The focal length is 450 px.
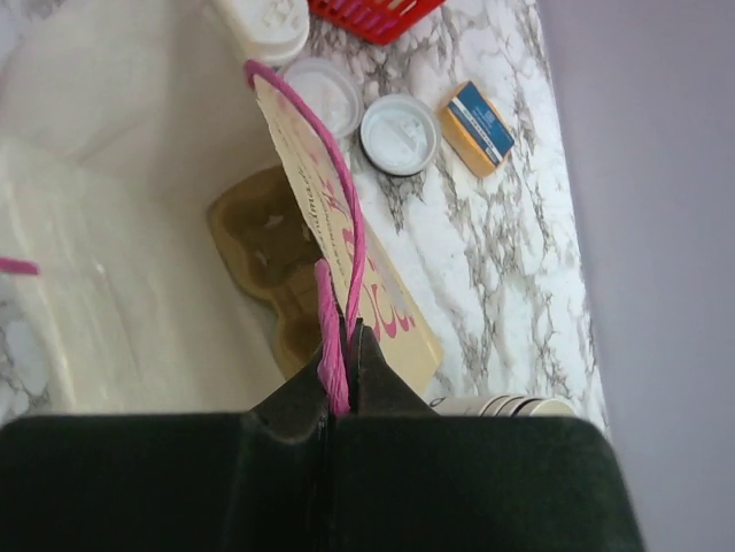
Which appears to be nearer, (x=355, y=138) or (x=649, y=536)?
(x=355, y=138)

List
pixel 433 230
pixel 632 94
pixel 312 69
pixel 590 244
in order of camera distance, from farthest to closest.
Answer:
pixel 590 244
pixel 632 94
pixel 433 230
pixel 312 69

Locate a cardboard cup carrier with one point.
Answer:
(271, 247)

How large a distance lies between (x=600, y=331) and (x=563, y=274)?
10.8cm

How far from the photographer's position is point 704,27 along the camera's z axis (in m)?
0.534

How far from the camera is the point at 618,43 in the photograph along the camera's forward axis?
2.043 ft

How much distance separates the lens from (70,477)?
0.103ft

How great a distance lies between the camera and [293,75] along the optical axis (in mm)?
483

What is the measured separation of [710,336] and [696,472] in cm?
17.8

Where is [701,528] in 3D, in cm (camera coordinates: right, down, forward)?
(42.3, 31.9, 57.1)

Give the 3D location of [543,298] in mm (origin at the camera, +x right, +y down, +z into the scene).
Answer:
(243, 28, 632)

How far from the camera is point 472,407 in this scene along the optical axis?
42.7 centimetres

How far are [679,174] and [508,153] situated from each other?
0.704 ft

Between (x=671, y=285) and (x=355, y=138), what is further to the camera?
(x=671, y=285)

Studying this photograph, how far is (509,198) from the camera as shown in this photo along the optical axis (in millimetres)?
624

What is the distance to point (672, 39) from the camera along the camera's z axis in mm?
564

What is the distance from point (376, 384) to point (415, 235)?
1.479 feet

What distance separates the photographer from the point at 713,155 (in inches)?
21.03
